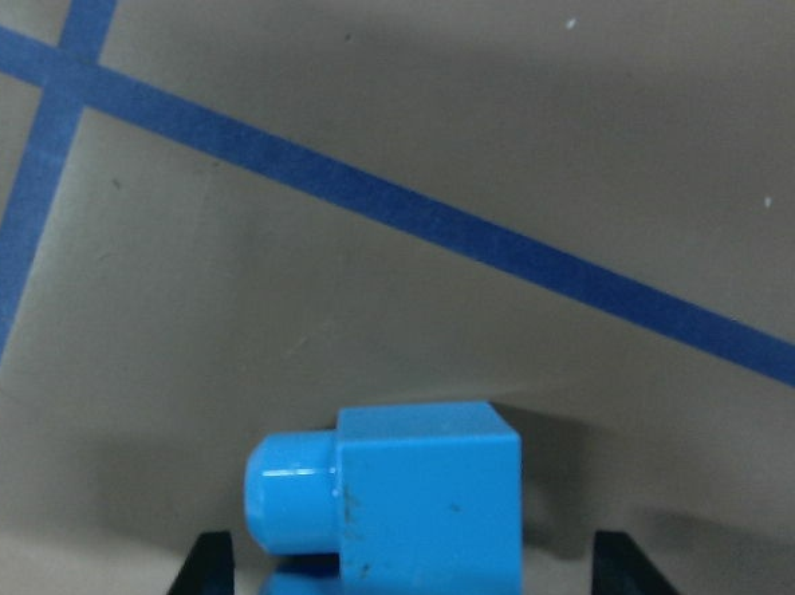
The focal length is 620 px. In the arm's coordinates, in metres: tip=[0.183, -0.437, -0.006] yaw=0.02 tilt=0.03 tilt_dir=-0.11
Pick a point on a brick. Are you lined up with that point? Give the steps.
Brick: at (406, 523)
Going straight down, the gripper lands at: (417, 546)
Error right in the image ≈ -0.007 m
Error up in the image ≈ 0.024 m
Image right, in the arm's axes = (cos(yaw), sin(yaw)) = (cos(0.02), sin(0.02)) = (1.000, 0.020)
Image up, in the arm's axes = (-sin(yaw), cos(yaw)) = (-0.020, 1.000)
Move = error right × image right + error up × image up = -0.007 × (1.000, 0.020) + 0.024 × (-0.020, 1.000) = (-0.007, 0.024) m
New position = tip + move = (0.183, -0.437) + (-0.007, 0.024) = (0.176, -0.413) m
Distance to move = √((-0.007)² + 0.024²) = 0.025 m
Lined up (within 0.02 m)? 0.025 ≥ 0.02, so no
